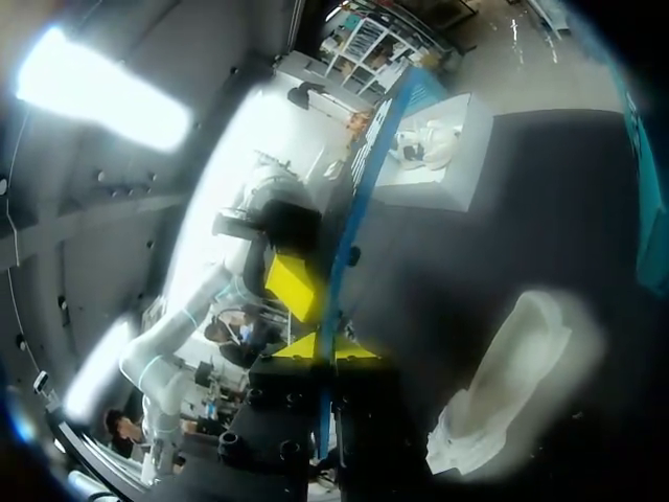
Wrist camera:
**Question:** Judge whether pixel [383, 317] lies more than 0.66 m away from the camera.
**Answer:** no

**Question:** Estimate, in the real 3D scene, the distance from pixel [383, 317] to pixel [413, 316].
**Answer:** 0.10 m

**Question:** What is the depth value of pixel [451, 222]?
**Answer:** 0.42 m

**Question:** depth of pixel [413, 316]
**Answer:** 0.41 m

